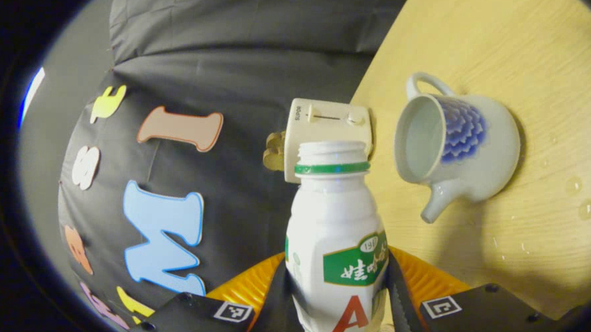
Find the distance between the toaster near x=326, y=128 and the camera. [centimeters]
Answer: Looks like 39.1 cm.
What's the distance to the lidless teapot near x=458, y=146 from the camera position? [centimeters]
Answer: About 8.9 cm.
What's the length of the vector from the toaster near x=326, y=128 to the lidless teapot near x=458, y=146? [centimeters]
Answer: I get 31.0 cm.
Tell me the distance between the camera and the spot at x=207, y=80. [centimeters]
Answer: Somewhere near 71.6 cm.
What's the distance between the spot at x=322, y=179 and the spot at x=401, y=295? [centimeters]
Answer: approx 7.6 cm
